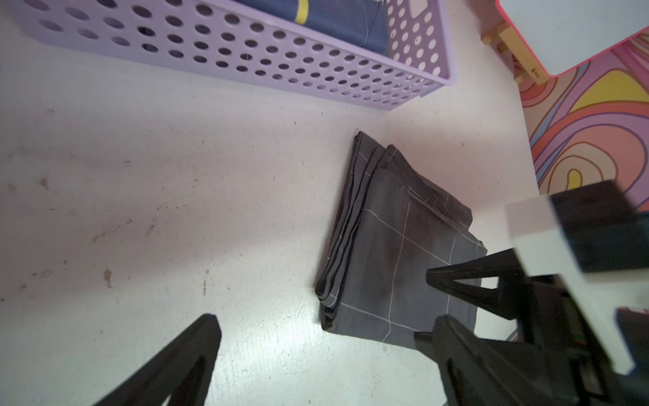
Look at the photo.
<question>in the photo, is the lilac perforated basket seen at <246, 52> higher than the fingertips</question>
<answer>yes</answer>
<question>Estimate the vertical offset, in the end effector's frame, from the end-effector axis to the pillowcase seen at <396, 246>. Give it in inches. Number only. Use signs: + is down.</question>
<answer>3.2</answer>
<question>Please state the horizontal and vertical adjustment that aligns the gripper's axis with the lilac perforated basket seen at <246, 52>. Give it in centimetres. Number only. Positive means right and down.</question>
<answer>-5.6, -10.2</answer>
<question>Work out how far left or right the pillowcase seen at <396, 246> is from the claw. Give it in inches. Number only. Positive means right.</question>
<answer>3.4</answer>
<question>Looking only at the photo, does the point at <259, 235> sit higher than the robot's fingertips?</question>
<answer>yes</answer>
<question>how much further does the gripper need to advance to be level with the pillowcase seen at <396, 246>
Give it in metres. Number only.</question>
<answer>0.156</answer>
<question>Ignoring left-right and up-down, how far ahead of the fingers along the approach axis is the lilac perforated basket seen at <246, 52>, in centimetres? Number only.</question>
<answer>12.6</answer>
